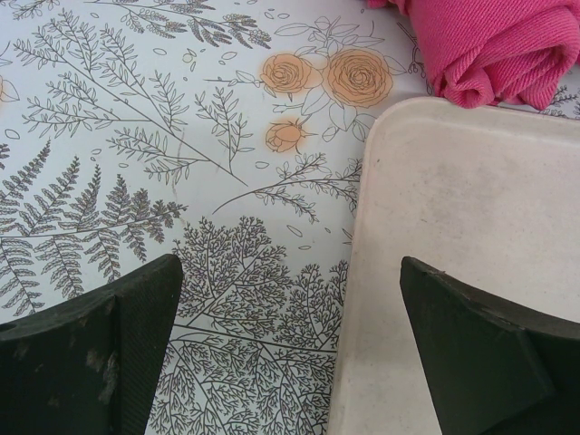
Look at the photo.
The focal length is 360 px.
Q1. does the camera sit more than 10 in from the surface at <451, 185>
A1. Nope

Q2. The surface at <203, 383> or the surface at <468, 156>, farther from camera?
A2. surface at <468, 156>

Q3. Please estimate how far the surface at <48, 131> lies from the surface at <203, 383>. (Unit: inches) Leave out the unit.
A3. 6.0

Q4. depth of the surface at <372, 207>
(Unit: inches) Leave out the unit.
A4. 7.0

